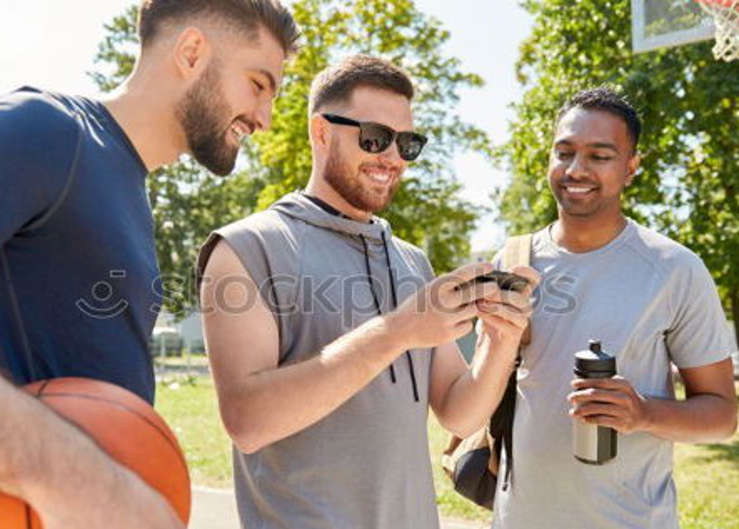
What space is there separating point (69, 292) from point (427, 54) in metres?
20.6

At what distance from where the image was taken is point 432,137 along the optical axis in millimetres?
21809

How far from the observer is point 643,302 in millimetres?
2985

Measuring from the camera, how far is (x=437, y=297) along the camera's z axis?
216 cm

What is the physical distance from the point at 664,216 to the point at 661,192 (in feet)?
1.98

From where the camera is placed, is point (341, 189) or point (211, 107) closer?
point (211, 107)

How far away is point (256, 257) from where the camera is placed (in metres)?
2.35

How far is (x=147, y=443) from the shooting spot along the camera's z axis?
150 centimetres

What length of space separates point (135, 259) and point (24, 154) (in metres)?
0.36

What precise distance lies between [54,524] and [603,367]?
205 cm

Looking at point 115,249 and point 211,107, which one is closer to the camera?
point 115,249

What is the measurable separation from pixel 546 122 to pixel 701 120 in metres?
2.64

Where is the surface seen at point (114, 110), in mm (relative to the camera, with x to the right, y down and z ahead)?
(-658, -395, 1935)

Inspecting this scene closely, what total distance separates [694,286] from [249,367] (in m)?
1.84

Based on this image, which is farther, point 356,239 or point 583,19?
point 583,19

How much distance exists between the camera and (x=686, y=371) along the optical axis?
307cm

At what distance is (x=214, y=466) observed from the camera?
405 inches

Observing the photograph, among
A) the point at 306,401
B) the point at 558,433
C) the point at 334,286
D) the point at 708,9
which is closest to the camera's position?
the point at 306,401

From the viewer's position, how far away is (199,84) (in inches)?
80.1

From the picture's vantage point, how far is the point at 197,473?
9.89 metres

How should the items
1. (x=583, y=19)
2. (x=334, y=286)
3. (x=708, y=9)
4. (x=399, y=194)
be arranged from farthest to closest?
1. (x=399, y=194)
2. (x=583, y=19)
3. (x=708, y=9)
4. (x=334, y=286)

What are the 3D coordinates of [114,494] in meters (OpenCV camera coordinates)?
(-0.38, 0.34, 1.09)

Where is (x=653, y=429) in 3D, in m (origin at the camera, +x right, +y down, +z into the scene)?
(1.04, 0.61, 2.81)
